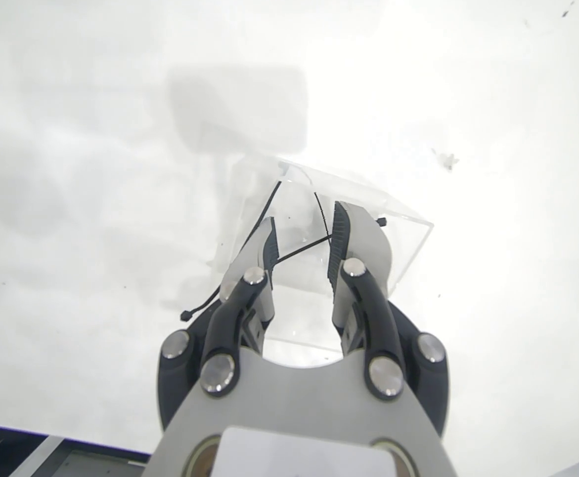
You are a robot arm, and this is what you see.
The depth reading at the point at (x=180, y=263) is 15.9 centimetres.
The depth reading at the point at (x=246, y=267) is 9.1 centimetres.
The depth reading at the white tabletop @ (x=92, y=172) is 12.9 centimetres.
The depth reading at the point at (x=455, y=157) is 12.2 centimetres.
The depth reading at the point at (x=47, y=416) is 24.2 centimetres.
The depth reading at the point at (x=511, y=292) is 17.2 centimetres.
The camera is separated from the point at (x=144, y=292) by 17.0 centimetres.
